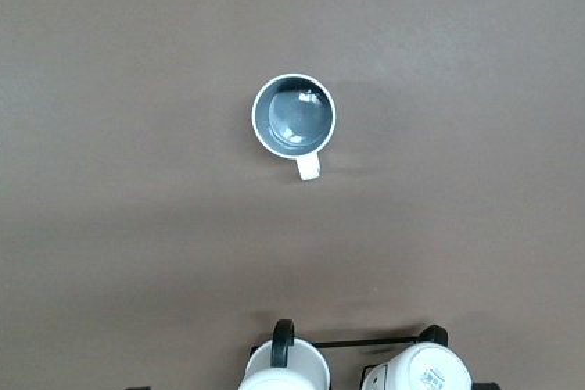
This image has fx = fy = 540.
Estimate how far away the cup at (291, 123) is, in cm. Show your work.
True size: about 8.8 cm
Edge pixels: (252, 111), (330, 135)
Apparent size = sqrt((330 - 252)^2 + (135 - 111)^2) = 82 px
Distance = focal length * true size / apparent size = 540 * 8.8 / 82 = 58.0 cm
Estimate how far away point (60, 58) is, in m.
0.604
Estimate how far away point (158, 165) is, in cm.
62.6
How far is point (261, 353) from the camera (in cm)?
56.8
